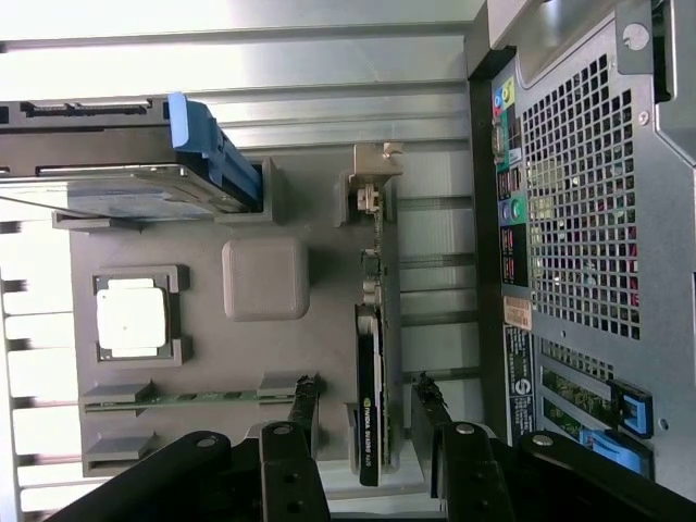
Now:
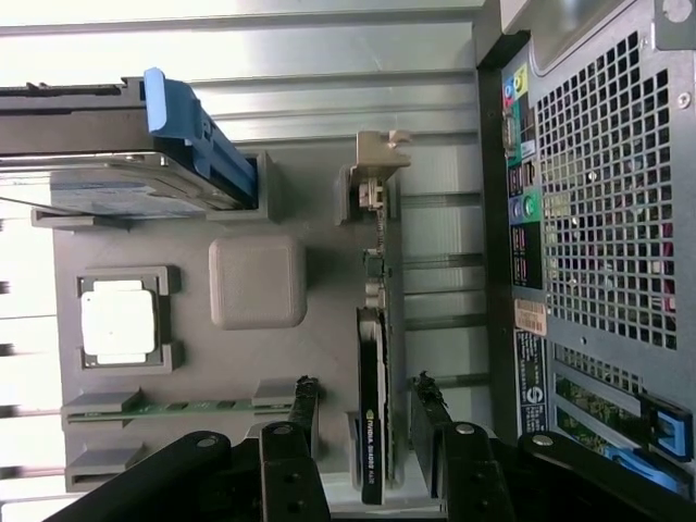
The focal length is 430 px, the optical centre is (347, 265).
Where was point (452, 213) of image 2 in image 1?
[446, 215]
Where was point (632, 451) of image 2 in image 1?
[603, 432]
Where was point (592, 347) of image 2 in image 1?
[570, 339]
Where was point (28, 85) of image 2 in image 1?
[66, 105]
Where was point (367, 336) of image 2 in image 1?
[364, 330]
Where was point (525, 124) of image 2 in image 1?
[513, 132]
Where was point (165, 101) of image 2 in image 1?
[187, 121]
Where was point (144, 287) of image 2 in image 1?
[155, 285]
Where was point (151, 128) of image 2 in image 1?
[175, 145]
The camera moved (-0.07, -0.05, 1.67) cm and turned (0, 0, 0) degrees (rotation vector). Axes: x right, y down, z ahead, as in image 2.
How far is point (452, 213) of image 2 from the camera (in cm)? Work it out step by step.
In image 1: (446, 215)
Lens distortion: small
Without the rotation = (446, 215) rotated by (0, 0, 0) degrees = (446, 215)
Parallax in x = 446 - 452 = -6 px, too small to triangulate
Depth: about 27.8 cm
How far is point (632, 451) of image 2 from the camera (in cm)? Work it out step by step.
In image 1: (603, 432)
Lens distortion: small
Without the rotation = (603, 432) rotated by (0, 0, 0) degrees = (603, 432)
Parallax in x = 603 - 632 = -29 px
Pixels from centre = 603 - 347 = 256 px
Depth = (focal length * move right - pixels from centre * move ahead) / parallax = (430 * (-0.07) - 256 * 1.67) / (-29) = (-30.1 - 427.52) / (-29) = -457.62 / (-29) = 15.8 cm
